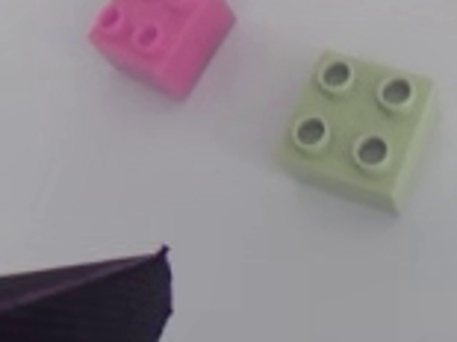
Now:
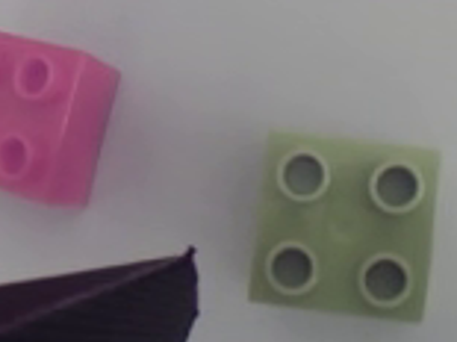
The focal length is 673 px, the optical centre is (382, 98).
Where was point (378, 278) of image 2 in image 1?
[368, 149]
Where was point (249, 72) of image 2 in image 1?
[324, 31]
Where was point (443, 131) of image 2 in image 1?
[450, 91]
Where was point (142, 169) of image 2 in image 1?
[232, 81]
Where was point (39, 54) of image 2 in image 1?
out of view
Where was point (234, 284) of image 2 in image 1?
[272, 168]
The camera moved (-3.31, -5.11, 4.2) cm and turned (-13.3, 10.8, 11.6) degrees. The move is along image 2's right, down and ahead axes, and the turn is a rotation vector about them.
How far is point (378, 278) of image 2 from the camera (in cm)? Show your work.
Match in image 1: (368, 149)
Lens distortion: too large to triangulate
Estimated depth ≈ 11.2 cm
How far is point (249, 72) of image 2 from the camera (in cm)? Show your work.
Match in image 1: (324, 31)
Lens distortion: small
Corrected for the turn = (324, 31) rotated by (13.3, -10.8, -11.6) degrees = (156, -110)
Disparity in y = -110 - 72 = -182 px
Pixels from centre = -110 - 98 = -208 px
Depth = (focal length × move down - pixels from centre × move ahead) / disparity = (673 × (-5.11) - (-208) × 4.2) / (-182) = (-3439.03 - (-873.6)) / (-182) = -2565.43 / (-182) = 14.1 cm
